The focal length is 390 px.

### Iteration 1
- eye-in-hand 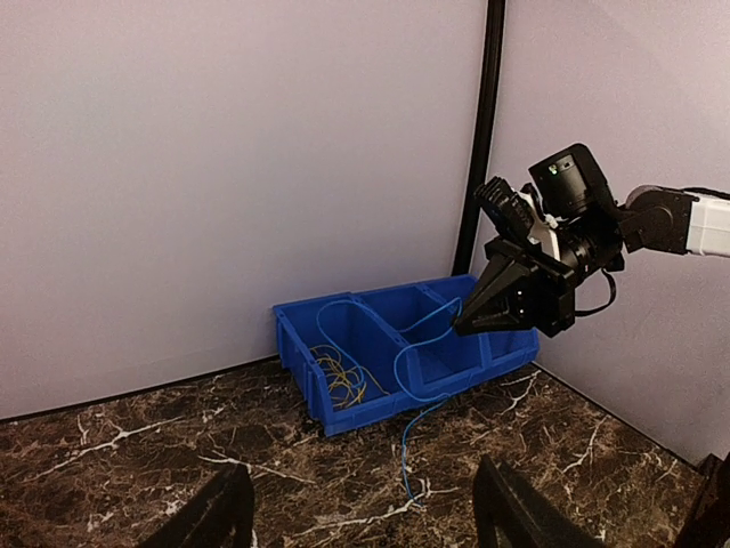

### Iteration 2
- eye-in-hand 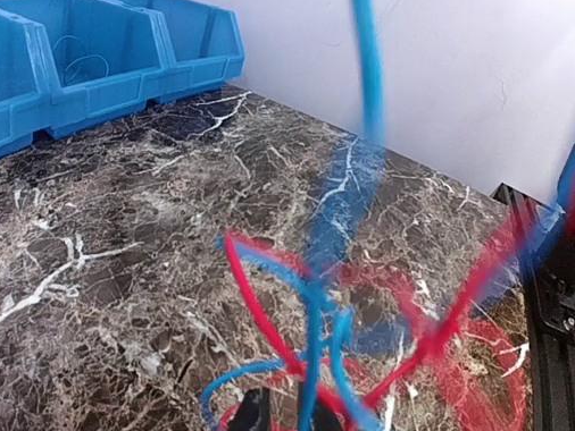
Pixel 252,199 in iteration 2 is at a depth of 34 centimetres.
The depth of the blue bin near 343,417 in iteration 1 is 52 centimetres.
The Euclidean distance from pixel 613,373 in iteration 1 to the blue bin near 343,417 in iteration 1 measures 55 centimetres.
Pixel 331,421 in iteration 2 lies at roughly 7 centimetres from the camera.
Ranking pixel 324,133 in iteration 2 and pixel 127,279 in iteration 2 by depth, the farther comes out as pixel 324,133 in iteration 2.
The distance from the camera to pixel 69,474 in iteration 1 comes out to 40 centimetres.
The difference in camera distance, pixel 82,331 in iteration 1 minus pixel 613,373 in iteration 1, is -15 centimetres.
